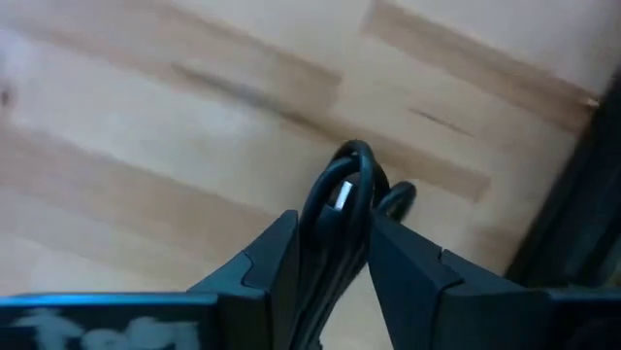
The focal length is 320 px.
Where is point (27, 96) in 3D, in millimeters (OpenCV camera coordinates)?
(-98, -26, 108)

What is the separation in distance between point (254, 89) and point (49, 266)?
0.110 metres

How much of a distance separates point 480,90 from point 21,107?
0.162 metres

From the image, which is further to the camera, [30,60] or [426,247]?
[30,60]

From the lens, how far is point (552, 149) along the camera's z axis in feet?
0.388

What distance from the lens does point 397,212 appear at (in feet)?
0.371

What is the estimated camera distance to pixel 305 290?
0.351 ft

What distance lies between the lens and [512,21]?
4.19 inches

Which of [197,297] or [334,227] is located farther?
[334,227]

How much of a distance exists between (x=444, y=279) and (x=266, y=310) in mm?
36

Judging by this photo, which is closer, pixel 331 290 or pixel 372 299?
pixel 331 290

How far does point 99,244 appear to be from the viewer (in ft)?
0.406

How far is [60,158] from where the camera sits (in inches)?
4.50

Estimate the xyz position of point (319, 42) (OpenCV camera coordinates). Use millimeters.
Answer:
(3, -44, 106)

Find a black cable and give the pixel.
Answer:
(342, 190)

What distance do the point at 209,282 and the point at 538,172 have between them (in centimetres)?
12.5

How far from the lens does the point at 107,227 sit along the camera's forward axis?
0.122 m

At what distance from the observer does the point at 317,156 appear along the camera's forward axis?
11.7 cm
